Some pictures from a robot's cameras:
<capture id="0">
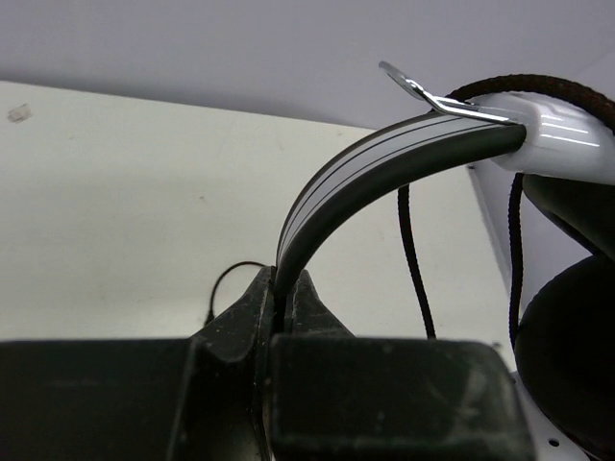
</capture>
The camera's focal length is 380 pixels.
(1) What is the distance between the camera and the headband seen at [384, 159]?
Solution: 9.9 centimeters
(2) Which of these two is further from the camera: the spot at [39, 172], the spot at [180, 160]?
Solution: The spot at [180, 160]
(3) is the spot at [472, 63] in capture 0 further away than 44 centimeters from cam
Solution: Yes
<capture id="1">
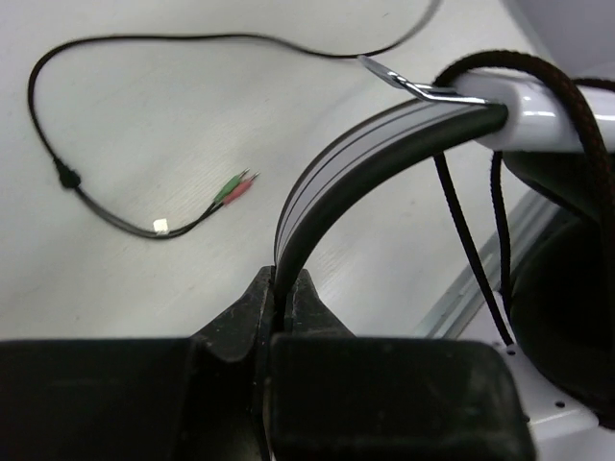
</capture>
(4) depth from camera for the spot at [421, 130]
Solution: 9.7 centimeters
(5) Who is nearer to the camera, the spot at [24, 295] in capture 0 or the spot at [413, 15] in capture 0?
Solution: The spot at [24, 295] in capture 0
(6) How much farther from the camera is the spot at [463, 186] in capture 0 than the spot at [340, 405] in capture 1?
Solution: 78.2 centimeters
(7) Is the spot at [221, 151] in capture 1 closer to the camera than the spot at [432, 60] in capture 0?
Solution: Yes
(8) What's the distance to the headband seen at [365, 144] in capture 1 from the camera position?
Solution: 10.8 centimeters
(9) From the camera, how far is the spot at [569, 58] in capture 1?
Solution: 58.8 centimeters
